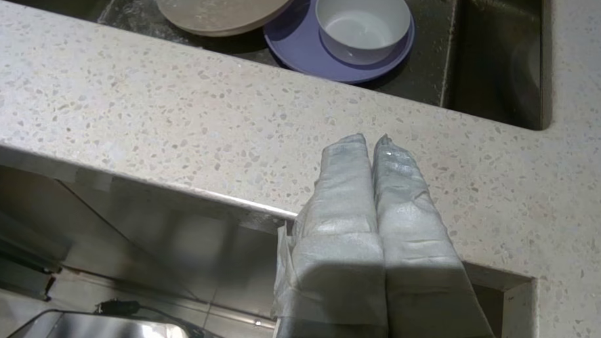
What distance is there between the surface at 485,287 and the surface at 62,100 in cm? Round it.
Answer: ~28 cm.
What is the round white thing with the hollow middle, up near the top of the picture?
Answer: It is a white bowl.
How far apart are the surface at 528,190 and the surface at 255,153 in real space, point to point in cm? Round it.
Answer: ~17 cm.
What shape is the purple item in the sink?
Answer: Round
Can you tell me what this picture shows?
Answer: A gripper with two tape-wrapped fingers reaches over a speckled pale countertop beside a sink holding some dishes.
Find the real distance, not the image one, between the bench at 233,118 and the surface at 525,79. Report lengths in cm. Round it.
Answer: ~22 cm.
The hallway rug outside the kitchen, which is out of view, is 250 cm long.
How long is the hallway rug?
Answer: 250 cm
